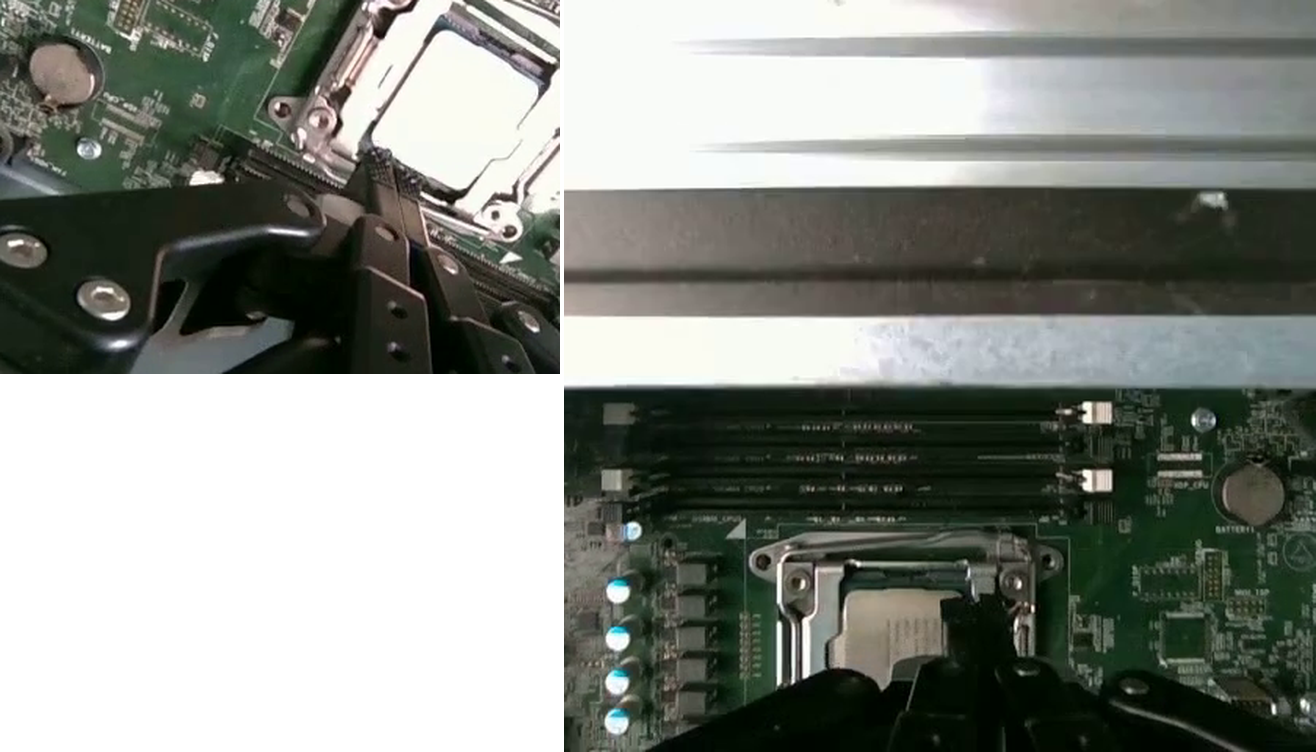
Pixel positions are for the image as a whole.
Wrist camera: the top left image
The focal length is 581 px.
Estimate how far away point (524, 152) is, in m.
0.191
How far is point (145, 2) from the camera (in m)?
0.174
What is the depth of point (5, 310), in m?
0.067
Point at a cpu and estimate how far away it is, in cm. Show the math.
Position in the image: (462, 102)
Endpoints: (422, 172), (493, 55)
Apparent span = sqrt((493 - 422)^2 + (172 - 55)^2) = 137 px
Actual span ≈ 4.3 cm
Distance from the camera = focal length * actual span / apparent span = 581 * 4.3 / 137 = 18.2 cm
